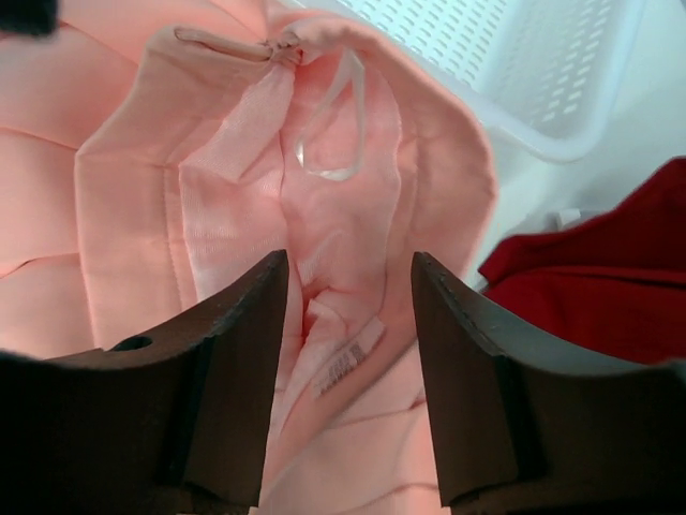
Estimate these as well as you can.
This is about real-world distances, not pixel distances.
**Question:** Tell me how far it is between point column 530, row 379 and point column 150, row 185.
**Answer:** 0.158 metres.

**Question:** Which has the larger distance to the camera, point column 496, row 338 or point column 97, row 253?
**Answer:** Point column 97, row 253.

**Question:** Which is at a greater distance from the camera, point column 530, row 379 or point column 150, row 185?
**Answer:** Point column 150, row 185.

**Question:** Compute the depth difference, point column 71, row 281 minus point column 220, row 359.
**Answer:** 0.103 metres.

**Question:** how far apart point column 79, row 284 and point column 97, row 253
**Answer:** 0.023 metres.

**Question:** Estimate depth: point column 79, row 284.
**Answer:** 0.181 metres.

